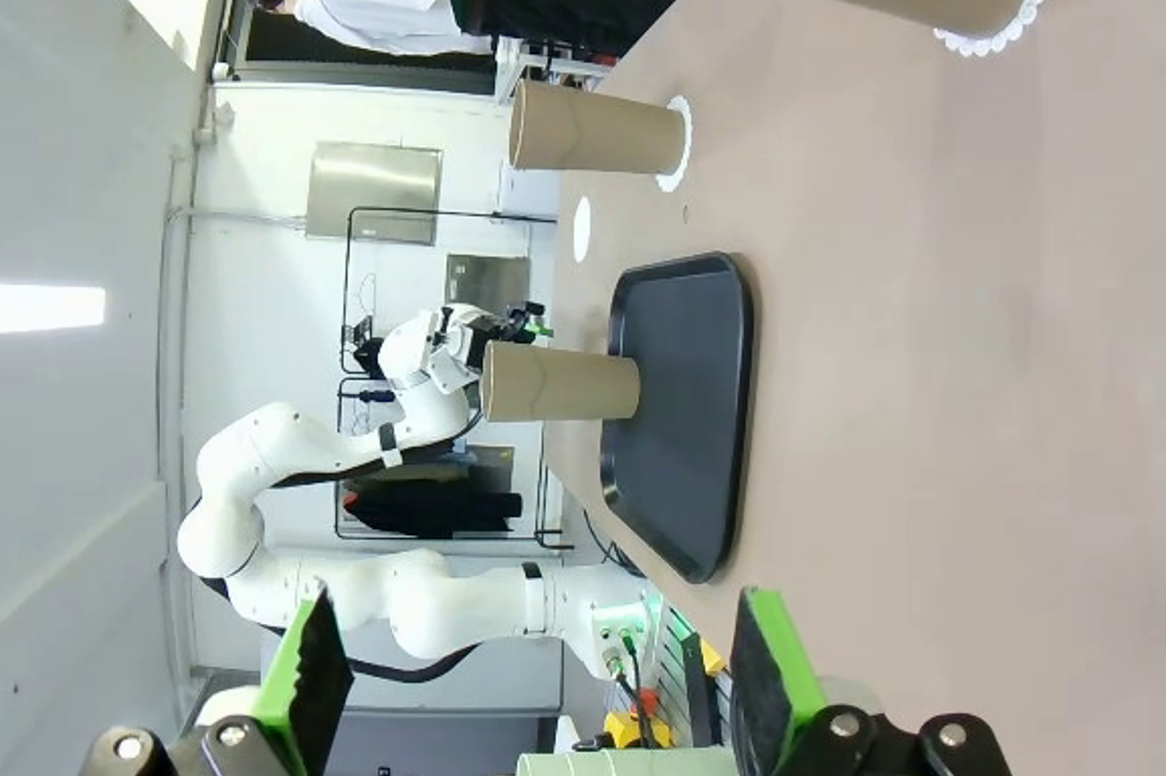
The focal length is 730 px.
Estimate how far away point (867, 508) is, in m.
0.368
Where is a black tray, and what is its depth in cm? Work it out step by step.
Location: (677, 314)
Endpoints: (665, 558), (687, 260)
Apparent size = √((687 - 665)² + (558 - 260)²) = 299 px
Actual size ≈ 26.1 cm
Distance from the camera = focal length × actual size / apparent size = 730 × 26.1 / 299 = 63.7 cm
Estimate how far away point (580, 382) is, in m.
0.737
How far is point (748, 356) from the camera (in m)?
0.508
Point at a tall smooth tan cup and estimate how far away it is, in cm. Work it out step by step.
Location: (530, 384)
Endpoints: (481, 381), (637, 381)
Apparent size = 637 - 481 = 156 px
Actual size ≈ 16.2 cm
Distance from the camera = focal length × actual size / apparent size = 730 × 16.2 / 156 = 75.8 cm
